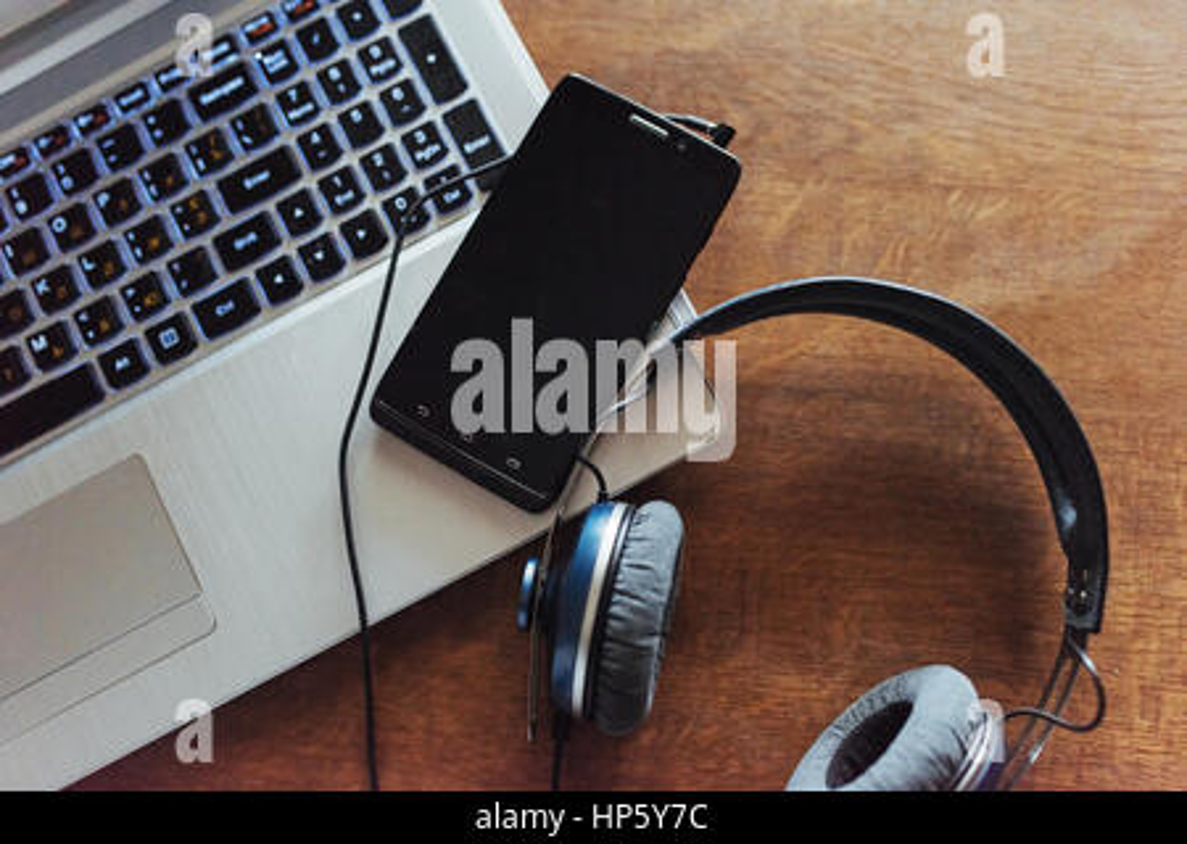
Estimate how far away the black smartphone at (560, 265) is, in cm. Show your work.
Edges: (672, 116), (458, 475)
Actual size parallel to the image plane ≈ 20.7 cm
Size in pixels = √((672 - 458)² + (475 - 116)²) = 418 px
Focal length ≈ 1080 px
Depth = focal length × actual size / size in pixels = 1080 × 20.7 / 418 = 53.5 cm
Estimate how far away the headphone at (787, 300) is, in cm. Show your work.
Edges: (527, 562), (1110, 562)
Actual size parallel to the image plane ≈ 27.4 cm
Size in pixels = 1110 - 527 = 583 px
Depth = focal length × actual size / size in pixels = 1080 × 27.4 / 583 = 50.8 cm
